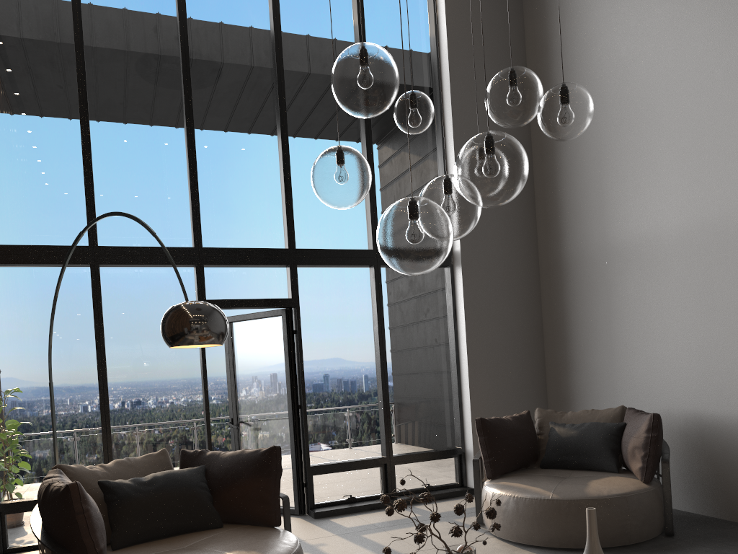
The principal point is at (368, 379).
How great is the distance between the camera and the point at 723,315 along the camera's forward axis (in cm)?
476

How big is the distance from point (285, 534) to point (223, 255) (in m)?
2.93

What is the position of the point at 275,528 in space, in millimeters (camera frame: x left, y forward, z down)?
(577, 3903, 919)

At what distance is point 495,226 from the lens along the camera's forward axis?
21.5 ft

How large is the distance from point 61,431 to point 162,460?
5.38 ft

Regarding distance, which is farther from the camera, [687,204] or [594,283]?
[594,283]

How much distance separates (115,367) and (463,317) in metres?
3.34

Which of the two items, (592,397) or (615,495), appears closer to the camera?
(615,495)

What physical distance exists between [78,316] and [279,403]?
193 cm

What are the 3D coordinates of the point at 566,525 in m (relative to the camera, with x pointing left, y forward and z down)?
(-1.35, 4.30, 0.99)

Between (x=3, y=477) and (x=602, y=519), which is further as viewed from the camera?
(x=3, y=477)

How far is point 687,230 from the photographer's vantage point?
502 cm

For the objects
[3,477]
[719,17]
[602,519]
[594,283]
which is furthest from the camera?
[594,283]

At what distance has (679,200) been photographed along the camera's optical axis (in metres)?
5.06

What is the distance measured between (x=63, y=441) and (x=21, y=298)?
1223 mm

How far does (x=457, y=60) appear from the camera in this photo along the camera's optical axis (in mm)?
6415

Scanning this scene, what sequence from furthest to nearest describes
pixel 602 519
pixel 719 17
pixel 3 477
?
pixel 3 477
pixel 719 17
pixel 602 519

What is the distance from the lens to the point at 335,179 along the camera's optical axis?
2361 millimetres

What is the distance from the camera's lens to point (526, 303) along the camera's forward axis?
6.69 meters

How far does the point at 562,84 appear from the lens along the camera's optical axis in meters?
2.12

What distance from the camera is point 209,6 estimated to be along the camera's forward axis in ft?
18.9

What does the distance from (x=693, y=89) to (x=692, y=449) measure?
282 centimetres

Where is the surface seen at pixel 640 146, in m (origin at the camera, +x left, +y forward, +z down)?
(-2.32, 5.39, -2.00)
